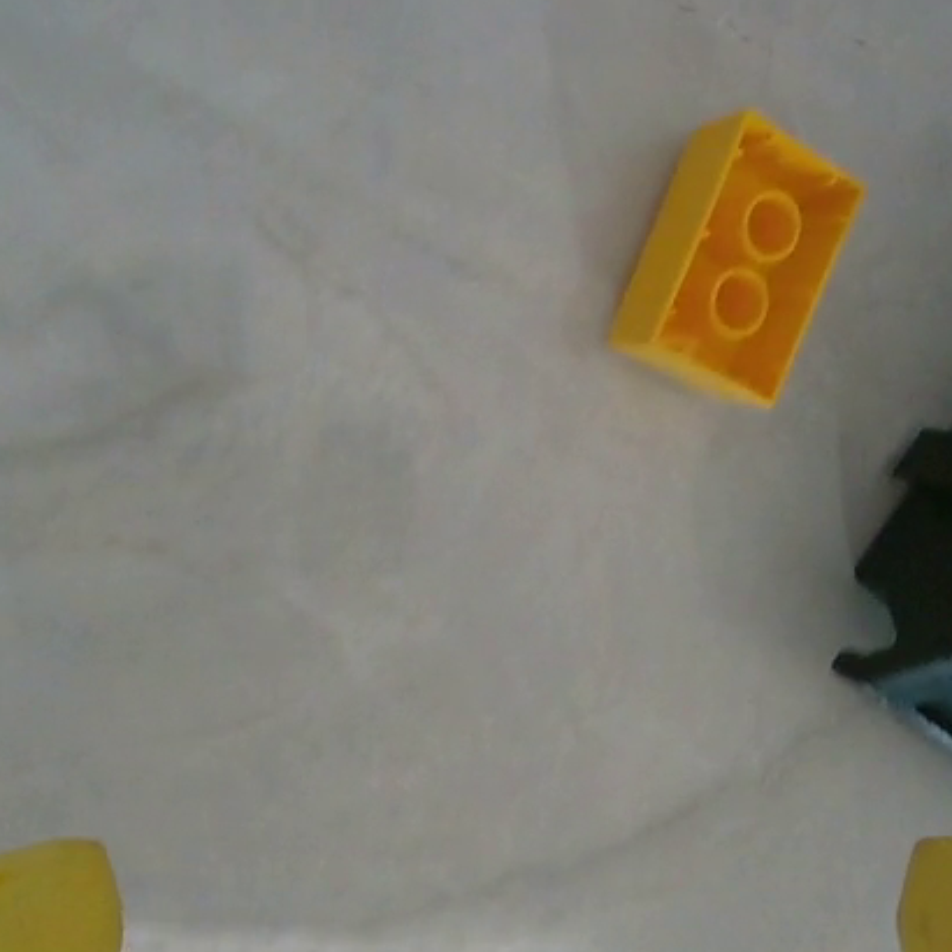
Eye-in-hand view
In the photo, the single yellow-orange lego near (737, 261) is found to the right of the gripper.
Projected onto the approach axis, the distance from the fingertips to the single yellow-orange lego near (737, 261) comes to 11.7 cm.
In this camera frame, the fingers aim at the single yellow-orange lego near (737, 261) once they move up.
